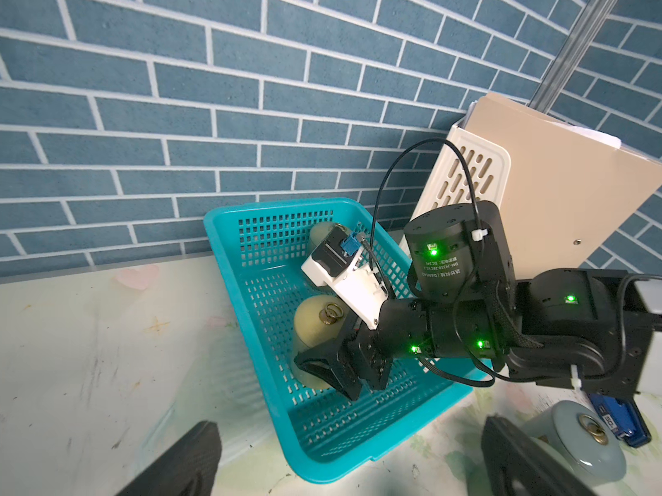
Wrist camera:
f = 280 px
Input: how far is the hand from the teal basket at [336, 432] at the finger tips
A. 121 cm B. 27 cm C. 57 cm
Output: B
